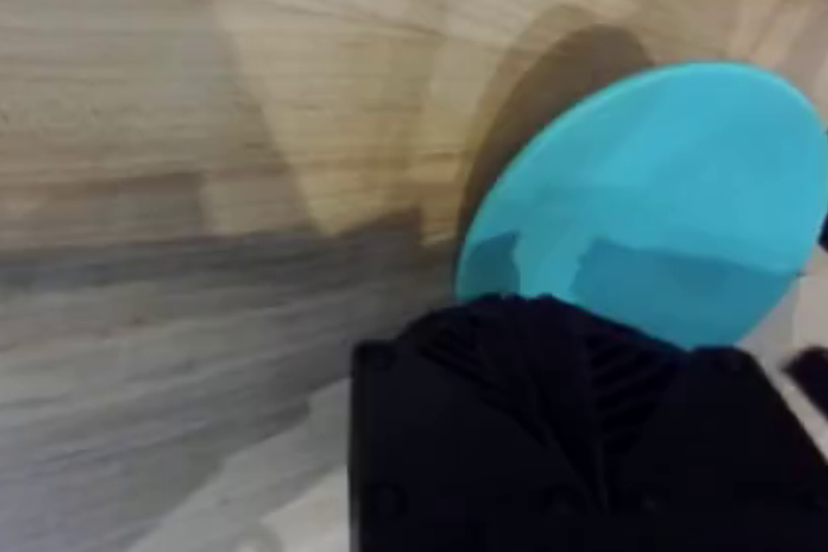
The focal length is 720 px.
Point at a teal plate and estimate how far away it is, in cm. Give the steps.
Position in the image: (651, 211)
Edge pixels: (513, 162), (819, 229)
Size in pixels = √((819 - 513)² + (229 - 162)²) = 313 px
True size ≈ 8.0 cm
Depth = focal length · true size / size in pixels = 720 · 8.0 / 313 = 18.4 cm
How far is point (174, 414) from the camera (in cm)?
15.4
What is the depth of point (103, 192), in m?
0.126
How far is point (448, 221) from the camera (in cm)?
18.0
